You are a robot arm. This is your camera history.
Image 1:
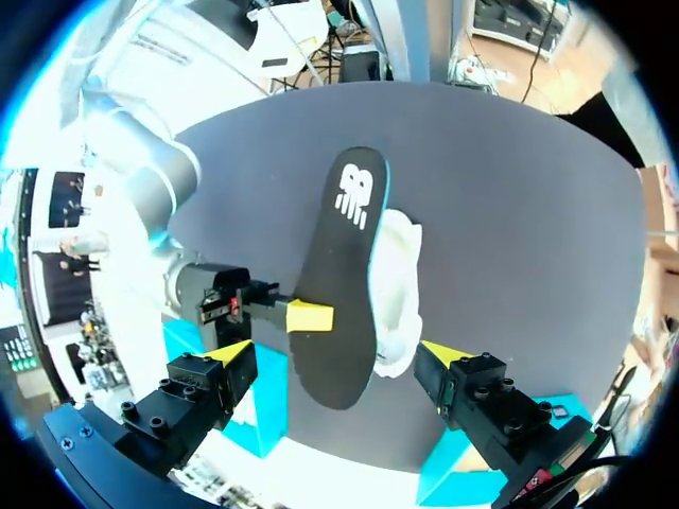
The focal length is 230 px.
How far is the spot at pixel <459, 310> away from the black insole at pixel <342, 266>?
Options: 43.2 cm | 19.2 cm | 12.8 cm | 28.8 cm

28.8 cm

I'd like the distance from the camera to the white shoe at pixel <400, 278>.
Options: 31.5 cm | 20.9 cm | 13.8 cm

31.5 cm

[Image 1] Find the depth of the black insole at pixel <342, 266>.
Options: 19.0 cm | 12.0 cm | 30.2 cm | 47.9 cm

19.0 cm

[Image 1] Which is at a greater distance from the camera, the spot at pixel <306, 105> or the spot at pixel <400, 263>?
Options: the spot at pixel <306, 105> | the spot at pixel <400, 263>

the spot at pixel <306, 105>

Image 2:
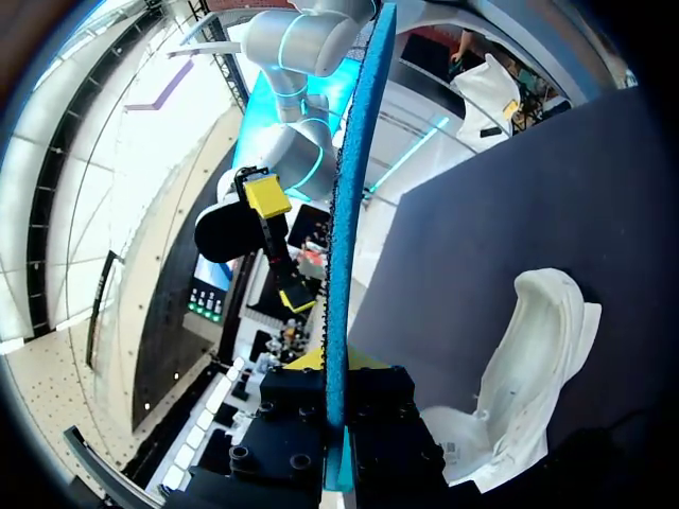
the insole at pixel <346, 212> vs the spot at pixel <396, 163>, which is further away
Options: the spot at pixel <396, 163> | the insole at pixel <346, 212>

the spot at pixel <396, 163>

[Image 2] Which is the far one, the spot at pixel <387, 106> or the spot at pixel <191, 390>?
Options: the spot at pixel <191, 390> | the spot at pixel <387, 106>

the spot at pixel <191, 390>

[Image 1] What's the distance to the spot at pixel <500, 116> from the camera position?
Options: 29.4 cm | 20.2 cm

29.4 cm

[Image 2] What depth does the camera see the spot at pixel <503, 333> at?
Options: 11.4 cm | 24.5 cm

24.5 cm

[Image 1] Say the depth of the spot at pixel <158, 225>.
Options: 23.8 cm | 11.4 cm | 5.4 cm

23.8 cm

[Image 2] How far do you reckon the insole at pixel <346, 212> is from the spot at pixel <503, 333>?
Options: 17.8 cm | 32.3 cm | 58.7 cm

32.3 cm

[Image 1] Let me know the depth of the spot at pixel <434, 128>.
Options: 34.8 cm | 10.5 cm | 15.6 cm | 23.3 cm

34.8 cm

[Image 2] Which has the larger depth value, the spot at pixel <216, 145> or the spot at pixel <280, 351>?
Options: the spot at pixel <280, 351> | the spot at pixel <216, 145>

the spot at pixel <280, 351>

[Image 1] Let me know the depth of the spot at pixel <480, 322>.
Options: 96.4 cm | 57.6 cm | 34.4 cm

34.4 cm

